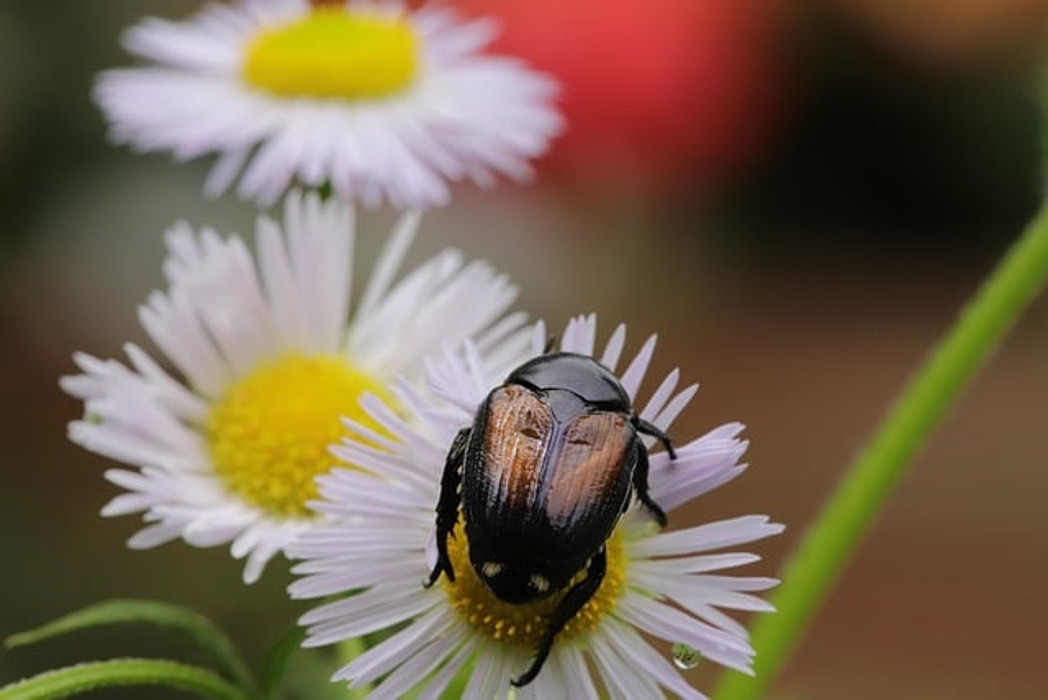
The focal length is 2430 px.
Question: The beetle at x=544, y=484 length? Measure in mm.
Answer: 13mm

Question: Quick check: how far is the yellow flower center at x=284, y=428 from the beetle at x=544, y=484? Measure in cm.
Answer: 2.9cm

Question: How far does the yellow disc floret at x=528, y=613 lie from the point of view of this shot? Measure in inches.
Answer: 3.9in

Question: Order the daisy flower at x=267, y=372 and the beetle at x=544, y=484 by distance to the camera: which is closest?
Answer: the beetle

